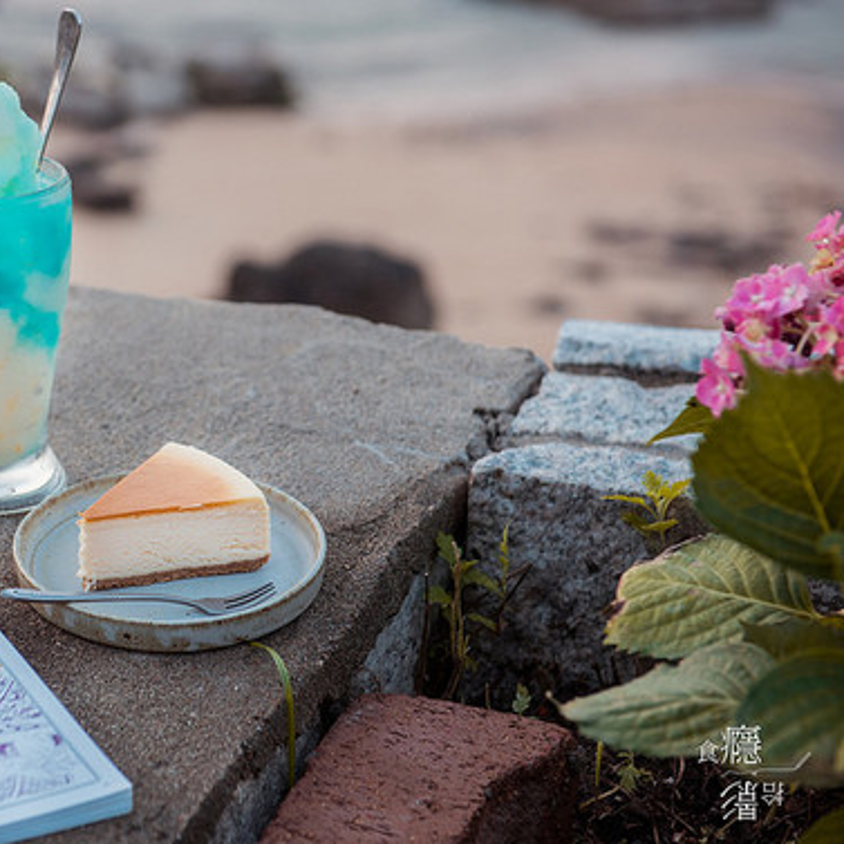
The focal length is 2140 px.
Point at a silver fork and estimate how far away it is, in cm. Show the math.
Position in the image: (195, 603)
Endpoints: (1, 594), (267, 598)
Size in pixels = sqrt((267 - 1)**2 + (598 - 594)**2) = 266 px
Physical size ~ 13.6 cm
Distance = focal length * physical size / size in pixels = 2140 * 13.6 / 266 = 109.4 cm
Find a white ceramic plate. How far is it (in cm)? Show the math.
Position in the image: (157, 619)
Endpoints: (16, 571), (321, 585)
Size in pixels = sqrt((321 - 16)**2 + (585 - 571)**2) = 305 px
Physical size ~ 16.0 cm
Distance = focal length * physical size / size in pixels = 2140 * 16.0 / 305 = 112.3 cm
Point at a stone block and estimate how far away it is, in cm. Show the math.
Position in the image: (560, 563)
Endpoints: (531, 690), (587, 446)
Size in pixels = sqrt((587 - 531)**2 + (690 - 446)**2) = 250 px
Physical size ~ 14.5 cm
Distance = focal length * physical size / size in pixels = 2140 * 14.5 / 250 = 124.1 cm
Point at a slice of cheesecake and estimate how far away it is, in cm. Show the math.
Position in the image: (173, 522)
Endpoints: (79, 545), (265, 502)
Size in pixels = sqrt((265 - 79)**2 + (545 - 502)**2) = 191 px
Physical size ~ 9.9 cm
Distance = focal length * physical size / size in pixels = 2140 * 9.9 / 191 = 110.9 cm
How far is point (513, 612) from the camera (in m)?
1.25
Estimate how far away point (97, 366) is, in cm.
141.0
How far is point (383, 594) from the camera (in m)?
1.15
